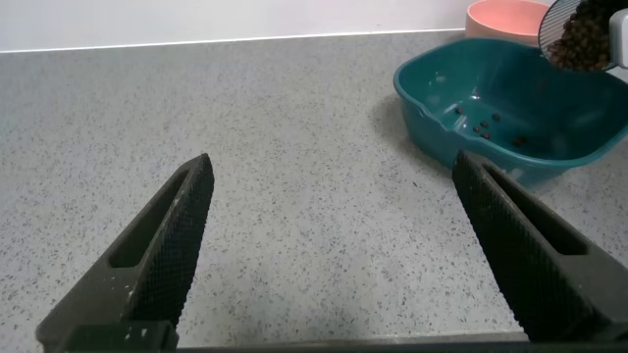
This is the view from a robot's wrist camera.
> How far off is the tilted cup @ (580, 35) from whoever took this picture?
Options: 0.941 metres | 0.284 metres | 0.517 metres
0.284 metres
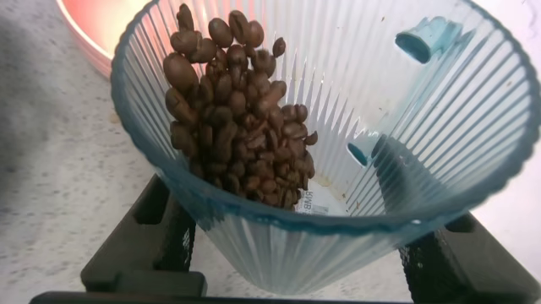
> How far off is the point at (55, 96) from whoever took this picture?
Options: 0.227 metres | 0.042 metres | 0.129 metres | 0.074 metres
0.227 metres
